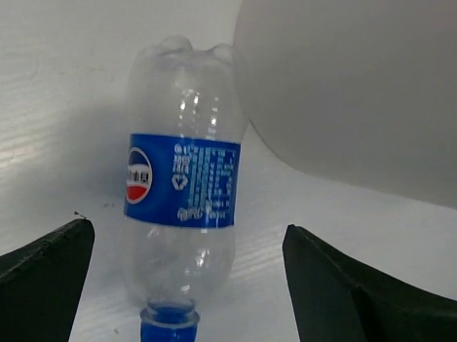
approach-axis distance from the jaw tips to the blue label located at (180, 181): 2.9 centimeters
